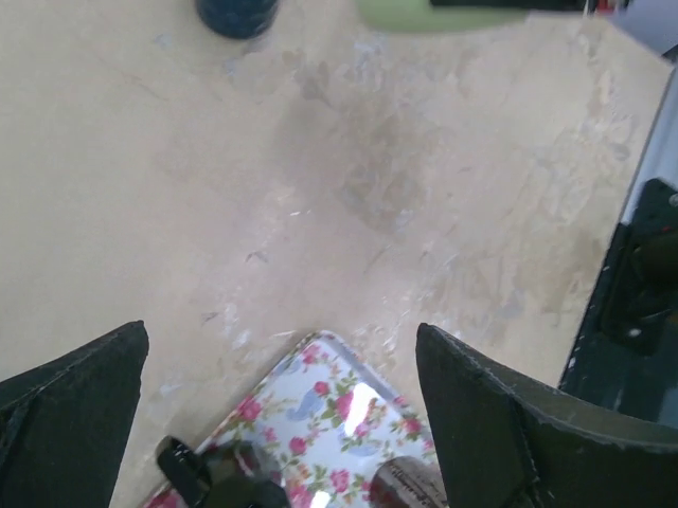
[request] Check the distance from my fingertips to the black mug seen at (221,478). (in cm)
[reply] 22.2 cm
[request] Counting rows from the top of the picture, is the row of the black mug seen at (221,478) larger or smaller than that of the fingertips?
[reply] larger
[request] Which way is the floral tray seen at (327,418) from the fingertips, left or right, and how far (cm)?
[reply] 2.8 cm to the right
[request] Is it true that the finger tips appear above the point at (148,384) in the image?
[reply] yes
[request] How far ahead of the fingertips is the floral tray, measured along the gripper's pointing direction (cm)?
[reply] 8.5 cm
